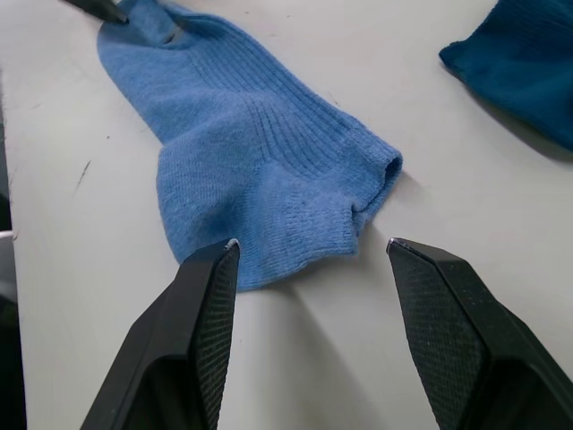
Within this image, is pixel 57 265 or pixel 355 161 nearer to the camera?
pixel 355 161

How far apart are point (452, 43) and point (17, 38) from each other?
316 mm

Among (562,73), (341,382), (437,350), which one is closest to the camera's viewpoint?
(437,350)

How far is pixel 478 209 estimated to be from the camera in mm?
120

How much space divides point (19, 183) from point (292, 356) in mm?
178

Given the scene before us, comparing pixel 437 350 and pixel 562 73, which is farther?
pixel 562 73

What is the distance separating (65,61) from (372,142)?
0.753 ft

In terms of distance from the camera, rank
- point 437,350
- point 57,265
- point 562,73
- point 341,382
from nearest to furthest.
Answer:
point 437,350 → point 341,382 → point 562,73 → point 57,265

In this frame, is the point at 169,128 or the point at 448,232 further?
the point at 169,128

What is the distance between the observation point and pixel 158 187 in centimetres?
13.4

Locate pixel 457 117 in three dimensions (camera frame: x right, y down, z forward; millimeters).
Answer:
(70, -40, 139)

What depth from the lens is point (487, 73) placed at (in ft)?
0.458

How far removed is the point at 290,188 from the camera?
12.8 cm

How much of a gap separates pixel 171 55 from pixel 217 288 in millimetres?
177

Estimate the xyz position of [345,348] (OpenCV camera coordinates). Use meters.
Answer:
(0.019, 0.040, 0.109)

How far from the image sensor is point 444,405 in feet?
0.226

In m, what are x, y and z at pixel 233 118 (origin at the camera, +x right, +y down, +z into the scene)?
(-0.021, -0.041, 0.147)

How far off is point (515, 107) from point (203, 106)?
0.132 meters

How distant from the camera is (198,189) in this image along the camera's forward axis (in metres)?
0.130

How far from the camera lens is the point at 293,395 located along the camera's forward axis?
0.347 feet

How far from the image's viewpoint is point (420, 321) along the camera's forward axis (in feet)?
0.261

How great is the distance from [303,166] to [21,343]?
133 millimetres

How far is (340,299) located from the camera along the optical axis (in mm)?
116
